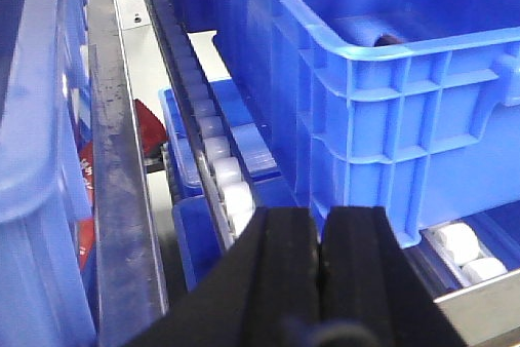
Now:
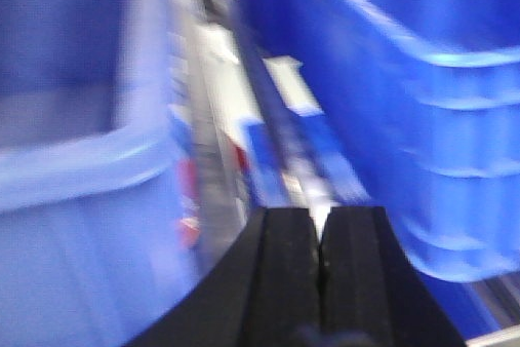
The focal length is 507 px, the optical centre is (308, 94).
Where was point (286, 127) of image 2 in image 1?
[203, 106]
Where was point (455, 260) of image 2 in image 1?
hidden
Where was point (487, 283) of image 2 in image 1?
hidden
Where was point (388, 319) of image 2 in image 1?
on the gripper
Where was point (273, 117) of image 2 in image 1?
[190, 96]
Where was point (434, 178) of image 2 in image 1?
[341, 164]
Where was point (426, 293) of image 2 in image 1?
on the gripper
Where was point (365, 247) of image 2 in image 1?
on the gripper
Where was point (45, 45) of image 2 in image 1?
out of view
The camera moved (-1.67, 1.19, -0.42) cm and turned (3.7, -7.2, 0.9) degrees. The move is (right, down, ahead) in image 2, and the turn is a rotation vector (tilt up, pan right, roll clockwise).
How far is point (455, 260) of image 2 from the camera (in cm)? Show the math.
In image 1: hidden, so can't triangulate
Depth by eye ≈ 34.0 cm
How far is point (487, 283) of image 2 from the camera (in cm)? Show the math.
In image 1: hidden, so can't triangulate
Depth by eye ≈ 36.3 cm
